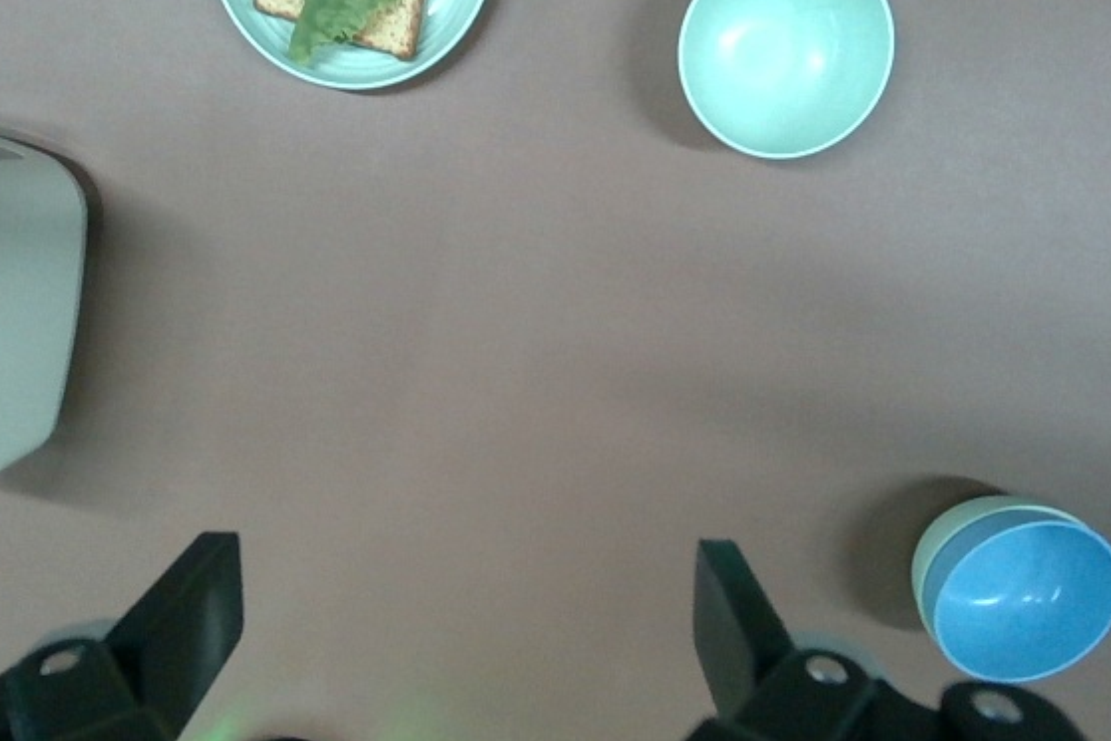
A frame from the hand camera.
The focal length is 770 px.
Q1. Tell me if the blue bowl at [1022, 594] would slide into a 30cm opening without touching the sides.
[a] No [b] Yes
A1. b

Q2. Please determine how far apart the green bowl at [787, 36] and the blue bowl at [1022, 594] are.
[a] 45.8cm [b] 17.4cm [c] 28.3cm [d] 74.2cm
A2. a

